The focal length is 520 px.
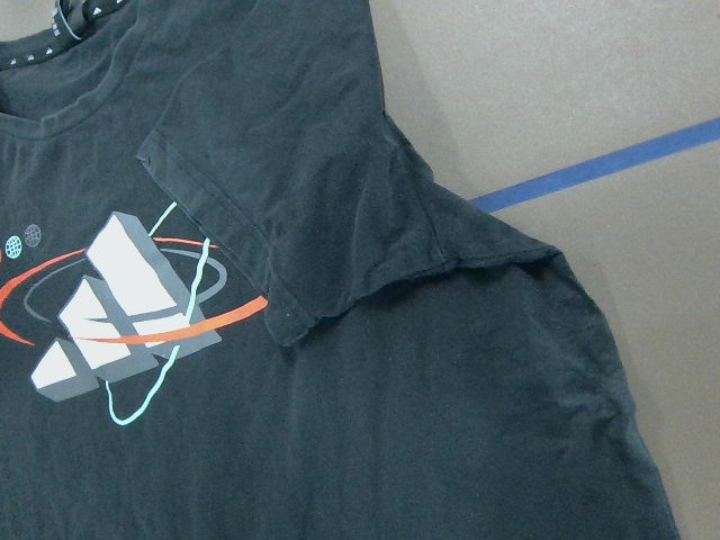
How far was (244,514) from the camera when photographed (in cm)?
30.3

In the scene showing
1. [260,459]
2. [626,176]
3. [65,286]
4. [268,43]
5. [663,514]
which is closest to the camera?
[663,514]

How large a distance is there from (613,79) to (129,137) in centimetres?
31.1

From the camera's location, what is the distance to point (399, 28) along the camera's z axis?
305mm

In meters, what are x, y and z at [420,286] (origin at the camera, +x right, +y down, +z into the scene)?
(0.032, 0.010, 0.280)

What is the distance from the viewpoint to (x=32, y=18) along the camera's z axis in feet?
1.41

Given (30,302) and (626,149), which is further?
(30,302)

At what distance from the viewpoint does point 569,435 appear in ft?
0.80

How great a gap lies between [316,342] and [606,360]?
0.15m

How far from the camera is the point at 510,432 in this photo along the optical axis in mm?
255

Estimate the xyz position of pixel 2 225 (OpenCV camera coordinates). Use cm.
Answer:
(-28.4, -3.4, 41.0)

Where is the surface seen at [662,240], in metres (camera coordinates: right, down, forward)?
(0.142, -0.013, 0.245)

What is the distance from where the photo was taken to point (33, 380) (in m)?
0.38

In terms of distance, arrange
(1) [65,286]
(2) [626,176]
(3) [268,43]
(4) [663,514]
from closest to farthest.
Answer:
(4) [663,514]
(2) [626,176]
(3) [268,43]
(1) [65,286]

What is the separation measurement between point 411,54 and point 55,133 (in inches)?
10.95

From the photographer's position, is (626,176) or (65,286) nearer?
(626,176)

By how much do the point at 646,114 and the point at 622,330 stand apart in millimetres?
106

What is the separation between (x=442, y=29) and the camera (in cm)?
29.6

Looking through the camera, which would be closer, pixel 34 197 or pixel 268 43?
pixel 268 43

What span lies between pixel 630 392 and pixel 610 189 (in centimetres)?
9.8

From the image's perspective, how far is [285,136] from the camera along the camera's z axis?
0.31m

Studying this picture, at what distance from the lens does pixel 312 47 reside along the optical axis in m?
0.32

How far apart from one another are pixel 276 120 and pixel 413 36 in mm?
95
